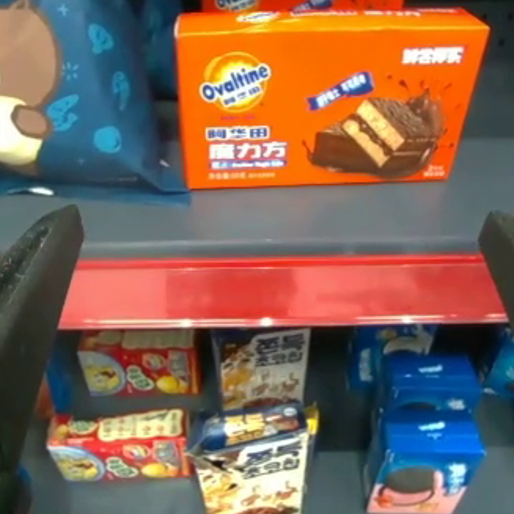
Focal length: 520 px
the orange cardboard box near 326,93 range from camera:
30.2 cm
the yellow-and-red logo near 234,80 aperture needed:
3.5 cm
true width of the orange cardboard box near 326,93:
10.2 cm
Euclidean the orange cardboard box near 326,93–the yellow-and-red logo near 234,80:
5.4 cm
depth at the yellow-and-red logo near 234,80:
29.1 cm
